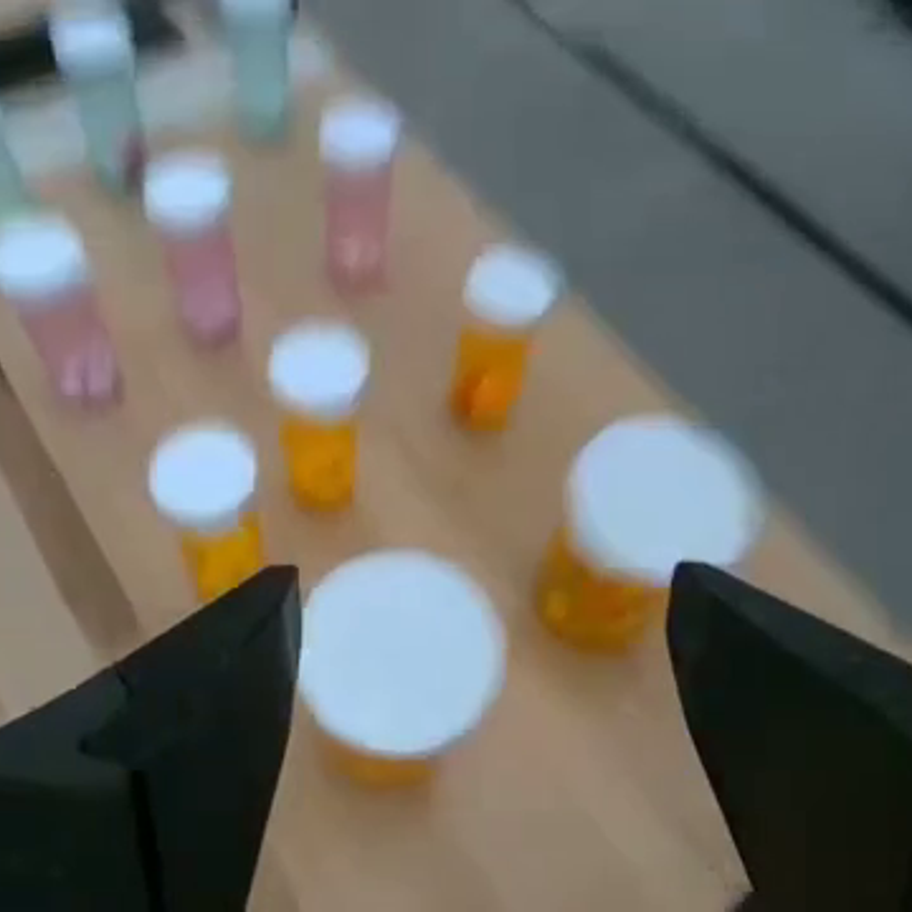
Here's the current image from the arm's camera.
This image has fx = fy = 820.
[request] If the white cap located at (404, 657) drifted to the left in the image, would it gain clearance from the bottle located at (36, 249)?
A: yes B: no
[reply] B
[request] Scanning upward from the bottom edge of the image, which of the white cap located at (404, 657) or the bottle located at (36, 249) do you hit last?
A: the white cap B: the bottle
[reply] B
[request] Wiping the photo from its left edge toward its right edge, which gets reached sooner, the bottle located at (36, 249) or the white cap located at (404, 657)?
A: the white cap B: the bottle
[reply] B
